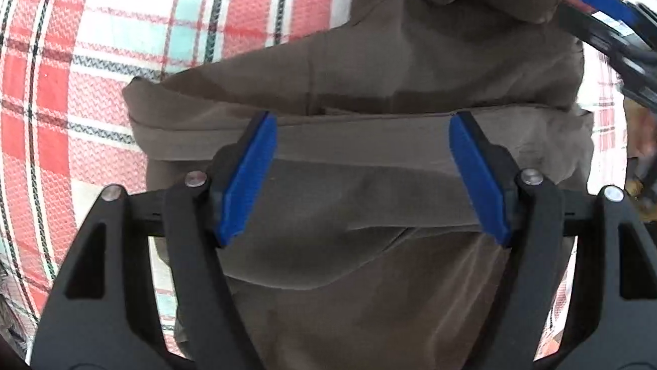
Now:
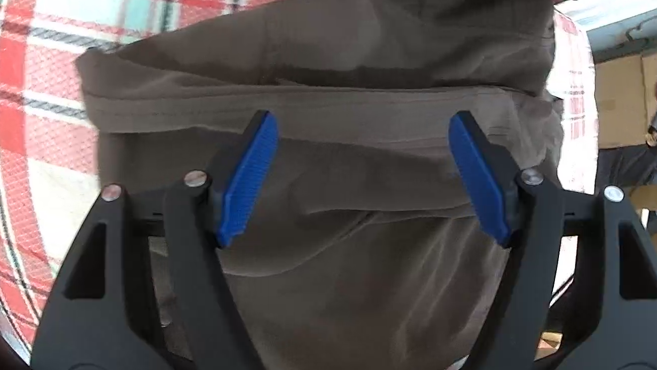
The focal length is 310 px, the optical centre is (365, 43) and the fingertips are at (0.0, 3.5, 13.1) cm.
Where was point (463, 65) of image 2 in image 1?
[497, 86]
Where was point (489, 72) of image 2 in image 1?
[522, 90]
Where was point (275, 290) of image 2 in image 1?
[315, 303]
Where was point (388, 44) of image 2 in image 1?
[424, 68]
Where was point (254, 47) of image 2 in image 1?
[297, 75]
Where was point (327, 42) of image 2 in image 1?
[366, 68]
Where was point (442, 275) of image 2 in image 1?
[473, 287]
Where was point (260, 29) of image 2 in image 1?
[302, 57]
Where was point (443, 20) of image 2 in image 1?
[477, 43]
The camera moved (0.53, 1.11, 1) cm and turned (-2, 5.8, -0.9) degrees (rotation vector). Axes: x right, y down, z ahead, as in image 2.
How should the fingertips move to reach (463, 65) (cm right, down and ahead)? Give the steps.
Match in image 1: (497, 86)
Lens distortion: too large to triangulate
Estimated depth ≈ 24.3 cm
Right of the camera ≈ 7.9 cm
Down from the camera ≈ 1.8 cm
From the fingertips = (right, down, depth) - fingertips = (7.9, 1.8, 24.3) - (0.0, 3.5, 13.1) = (7.9, -1.7, 11.2) cm
If I closed now, would that point be between the fingertips? no
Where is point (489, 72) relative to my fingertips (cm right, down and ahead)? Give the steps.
Match in image 1: (522, 90)
Lens distortion: too large to triangulate
Estimated depth ≈ 25.2 cm
Right of the camera ≈ 10.7 cm
Down from the camera ≈ 2.5 cm
From the fingertips = (right, down, depth) - fingertips = (10.7, 2.5, 25.2) - (0.0, 3.5, 13.1) = (10.7, -1.0, 12.1) cm
If I closed now, would that point be between the fingertips? no
